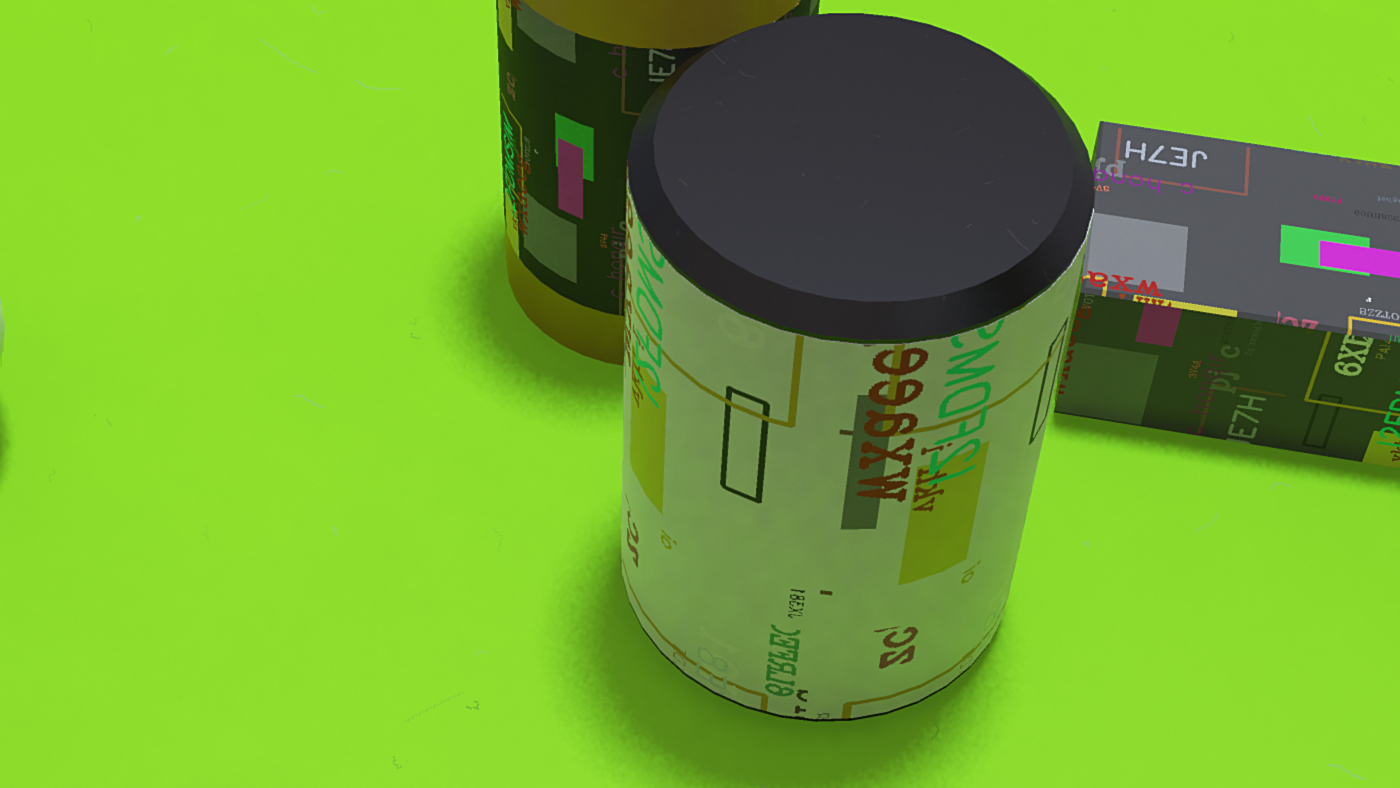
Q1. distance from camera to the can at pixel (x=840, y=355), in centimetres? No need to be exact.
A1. 36

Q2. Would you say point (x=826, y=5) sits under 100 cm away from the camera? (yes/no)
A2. yes

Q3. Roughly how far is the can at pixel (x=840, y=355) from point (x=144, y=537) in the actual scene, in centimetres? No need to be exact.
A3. 17

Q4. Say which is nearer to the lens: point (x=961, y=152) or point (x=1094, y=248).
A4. point (x=961, y=152)

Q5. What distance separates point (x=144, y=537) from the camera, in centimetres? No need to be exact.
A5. 46

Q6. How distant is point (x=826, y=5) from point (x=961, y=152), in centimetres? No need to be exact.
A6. 20

